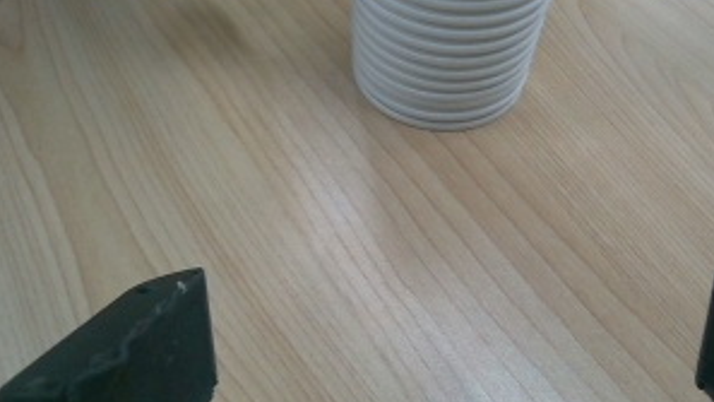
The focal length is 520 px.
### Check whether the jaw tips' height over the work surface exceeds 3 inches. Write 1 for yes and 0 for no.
0

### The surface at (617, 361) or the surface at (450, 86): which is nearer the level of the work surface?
the surface at (617, 361)

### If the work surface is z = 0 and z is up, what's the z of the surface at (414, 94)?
roughly 0.6 inches

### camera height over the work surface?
roughly 6.0 inches

